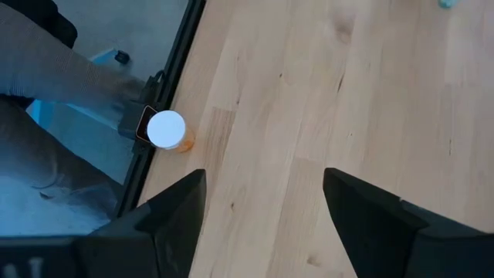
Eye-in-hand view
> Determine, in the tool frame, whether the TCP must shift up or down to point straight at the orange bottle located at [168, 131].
Down.
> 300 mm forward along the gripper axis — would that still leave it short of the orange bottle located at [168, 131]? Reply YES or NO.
NO.
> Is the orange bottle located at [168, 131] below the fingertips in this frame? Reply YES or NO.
NO.
